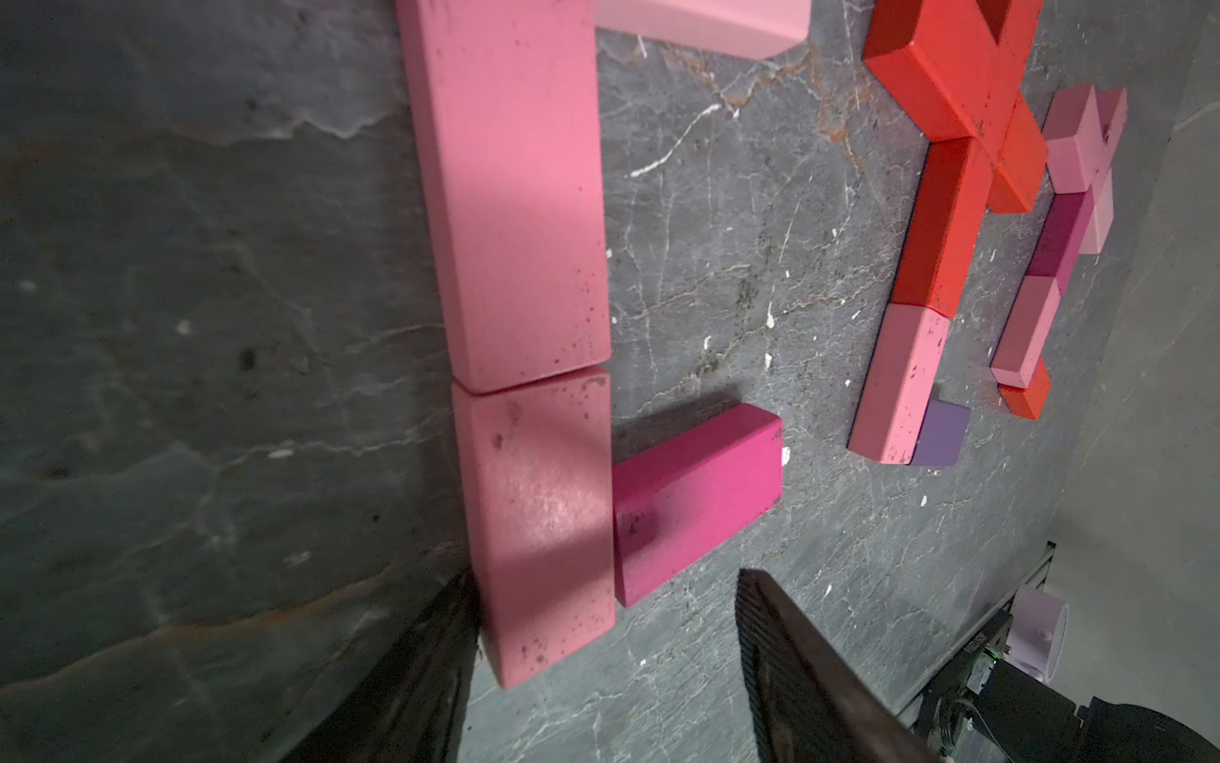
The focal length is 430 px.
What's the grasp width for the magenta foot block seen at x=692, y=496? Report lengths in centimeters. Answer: approximately 3.3 cm
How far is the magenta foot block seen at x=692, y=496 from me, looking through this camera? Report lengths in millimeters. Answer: approximately 109 mm
